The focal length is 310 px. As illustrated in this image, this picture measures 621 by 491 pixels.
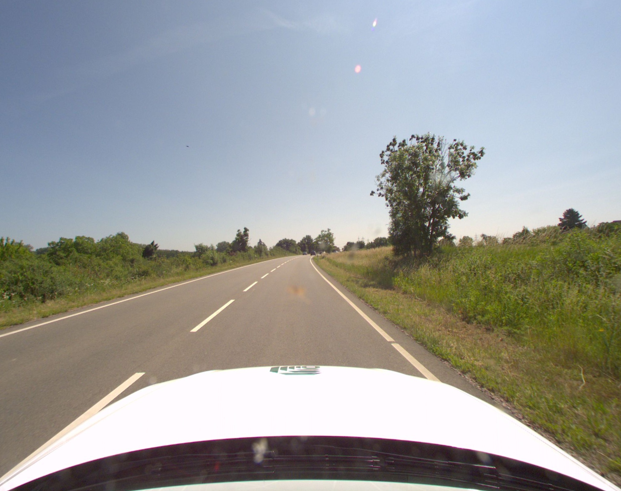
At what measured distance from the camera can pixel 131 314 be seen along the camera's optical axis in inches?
285

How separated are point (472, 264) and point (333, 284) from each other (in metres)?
5.48

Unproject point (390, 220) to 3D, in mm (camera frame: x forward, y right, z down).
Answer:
(23520, 5945, -1813)

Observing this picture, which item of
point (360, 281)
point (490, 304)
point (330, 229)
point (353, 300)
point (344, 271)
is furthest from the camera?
point (330, 229)

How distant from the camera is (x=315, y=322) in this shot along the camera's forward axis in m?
6.54

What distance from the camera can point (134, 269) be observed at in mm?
17769

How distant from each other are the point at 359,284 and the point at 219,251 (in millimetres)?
30305

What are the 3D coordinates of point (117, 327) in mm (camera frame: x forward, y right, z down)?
(6058, -4007, 1660)

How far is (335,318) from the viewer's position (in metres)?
6.88

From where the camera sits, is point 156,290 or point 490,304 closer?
point 490,304

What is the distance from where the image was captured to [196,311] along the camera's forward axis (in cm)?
759

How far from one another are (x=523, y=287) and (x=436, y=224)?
11.3 meters

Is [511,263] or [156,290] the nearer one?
[511,263]

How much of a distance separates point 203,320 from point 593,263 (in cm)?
900

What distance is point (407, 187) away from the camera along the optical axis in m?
16.7

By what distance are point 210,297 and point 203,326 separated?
3.99m

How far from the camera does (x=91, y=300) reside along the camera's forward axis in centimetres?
960

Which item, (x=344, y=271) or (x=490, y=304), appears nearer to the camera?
(x=490, y=304)

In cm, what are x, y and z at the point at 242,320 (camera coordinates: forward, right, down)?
(668, -152, 163)

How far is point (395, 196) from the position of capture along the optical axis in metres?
19.3

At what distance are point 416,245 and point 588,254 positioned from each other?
1187 cm

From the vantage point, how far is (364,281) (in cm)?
1563

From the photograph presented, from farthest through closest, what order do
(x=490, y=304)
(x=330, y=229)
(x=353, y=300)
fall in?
1. (x=330, y=229)
2. (x=353, y=300)
3. (x=490, y=304)
